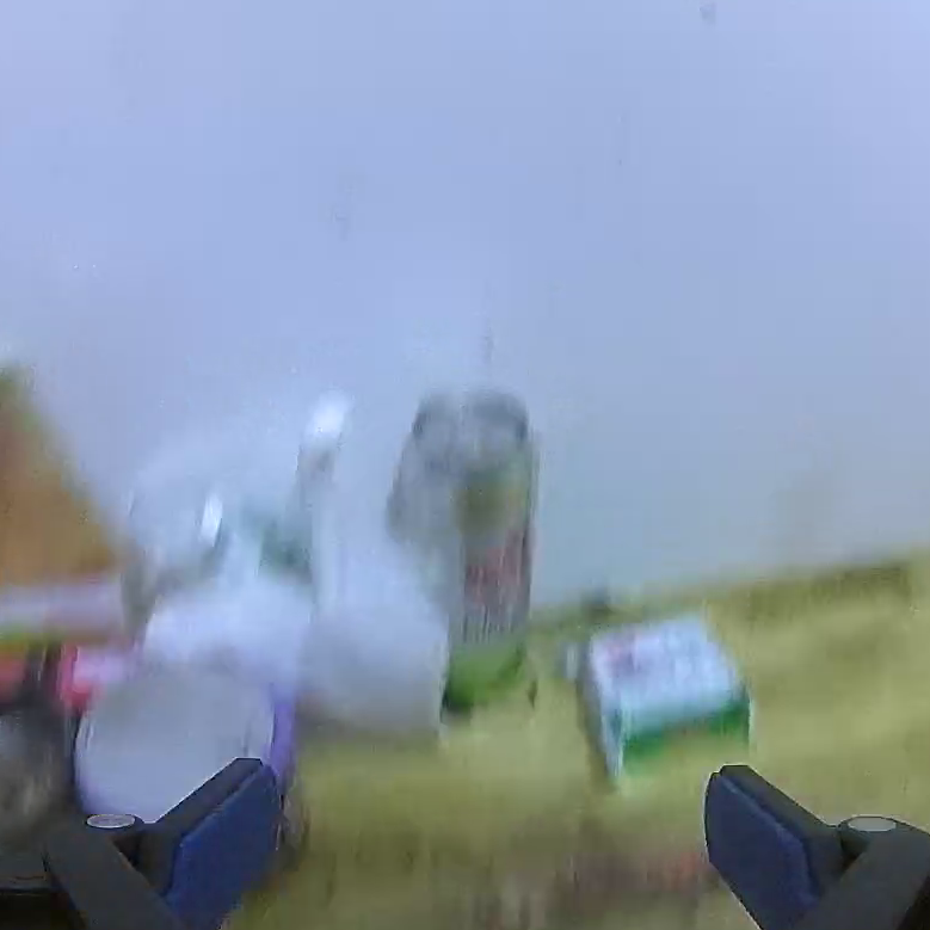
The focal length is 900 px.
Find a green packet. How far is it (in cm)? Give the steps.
Position in the image: (664, 697)
Edge pixels: (585, 712), (737, 666)
Apparent span = sqrt((737 - 585)**2 + (712 - 666)**2) = 159 px
True span ~ 8.8 cm
Distance = focal length * true span / apparent span = 900 * 8.8 / 159 = 49.8 cm
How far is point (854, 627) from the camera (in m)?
0.546
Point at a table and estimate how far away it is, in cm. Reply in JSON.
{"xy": [873, 727], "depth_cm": 48.4}
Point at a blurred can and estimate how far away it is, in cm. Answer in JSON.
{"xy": [485, 547], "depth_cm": 41.2}
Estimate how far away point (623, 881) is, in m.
0.414
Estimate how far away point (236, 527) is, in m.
0.413
